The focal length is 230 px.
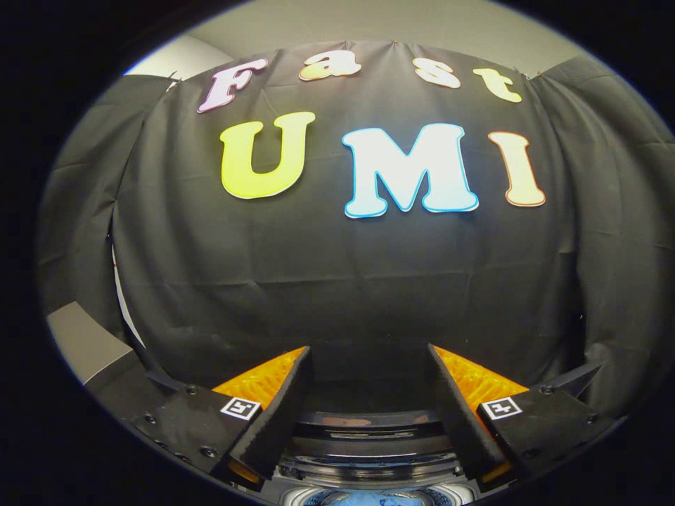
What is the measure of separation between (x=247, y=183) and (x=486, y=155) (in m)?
0.701

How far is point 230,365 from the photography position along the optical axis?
0.653 m

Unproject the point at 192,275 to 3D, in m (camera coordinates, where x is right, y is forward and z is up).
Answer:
(-0.472, 0.631, -0.075)

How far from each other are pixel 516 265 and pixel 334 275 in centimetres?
52.0

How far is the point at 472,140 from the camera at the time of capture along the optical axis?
0.508 metres

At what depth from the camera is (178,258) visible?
0.621 m

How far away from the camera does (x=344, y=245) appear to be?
0.598 m

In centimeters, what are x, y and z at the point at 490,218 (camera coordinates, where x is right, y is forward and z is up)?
(40.3, 51.2, 11.1)

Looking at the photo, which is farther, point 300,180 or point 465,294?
point 300,180

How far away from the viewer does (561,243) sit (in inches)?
18.32

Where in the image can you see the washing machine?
[368,450]

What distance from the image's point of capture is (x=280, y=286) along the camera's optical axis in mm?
631

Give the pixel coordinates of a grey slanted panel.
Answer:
(84, 341)

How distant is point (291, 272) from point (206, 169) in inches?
19.08

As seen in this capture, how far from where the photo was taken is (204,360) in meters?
0.642

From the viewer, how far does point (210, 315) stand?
2.113ft

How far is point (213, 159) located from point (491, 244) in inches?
35.14
